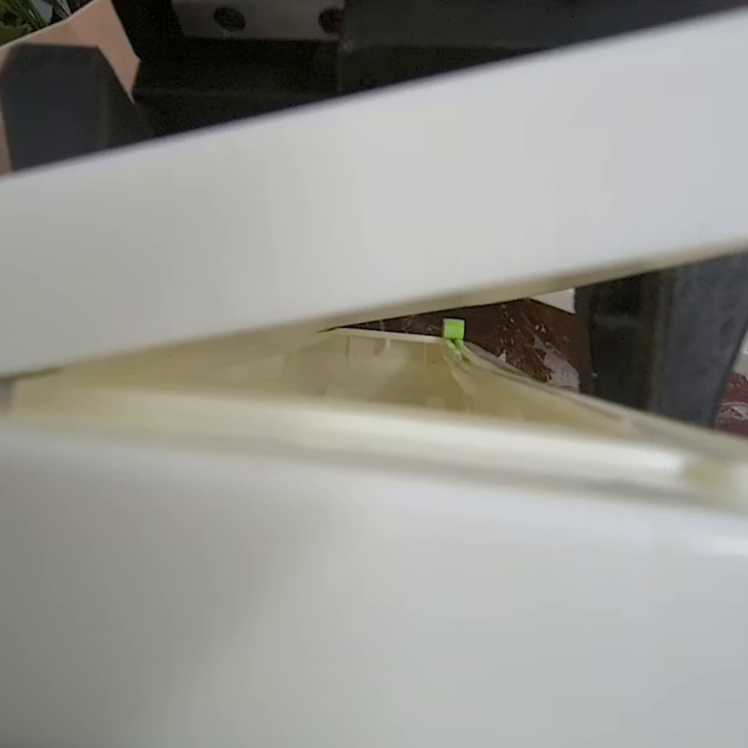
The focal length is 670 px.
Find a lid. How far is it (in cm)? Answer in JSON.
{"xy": [741, 128], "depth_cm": 5.1}
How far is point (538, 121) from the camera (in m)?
0.053
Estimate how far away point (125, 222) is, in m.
0.057
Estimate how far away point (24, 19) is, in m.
0.458
